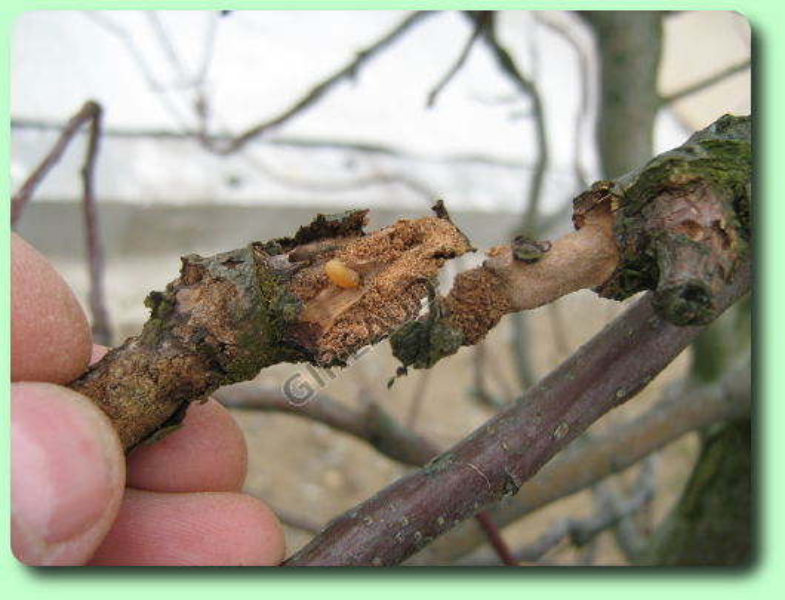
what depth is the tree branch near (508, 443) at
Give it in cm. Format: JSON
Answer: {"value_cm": 26.1}
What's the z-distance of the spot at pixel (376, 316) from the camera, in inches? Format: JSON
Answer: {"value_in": 10.2}
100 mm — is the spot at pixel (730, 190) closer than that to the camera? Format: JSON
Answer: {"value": false}
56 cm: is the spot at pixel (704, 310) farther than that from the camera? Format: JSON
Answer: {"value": false}
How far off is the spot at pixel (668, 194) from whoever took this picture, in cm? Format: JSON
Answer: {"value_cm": 24.7}
